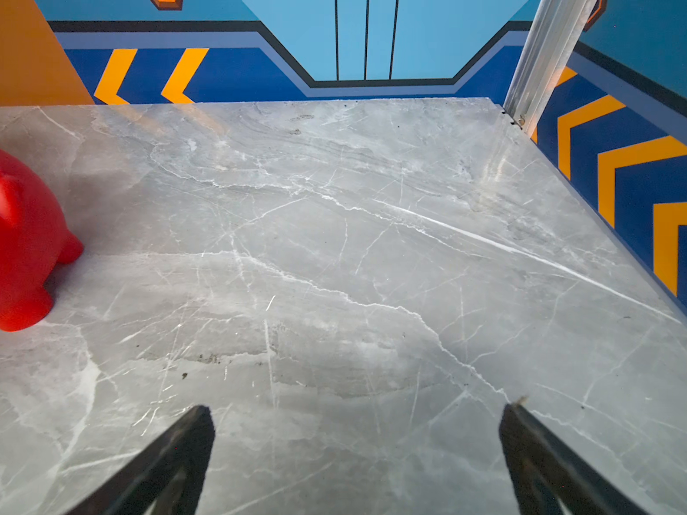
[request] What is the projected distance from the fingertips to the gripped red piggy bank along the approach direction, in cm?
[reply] 8.2
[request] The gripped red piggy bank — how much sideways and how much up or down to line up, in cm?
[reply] 18.9 to the left, 2.4 up
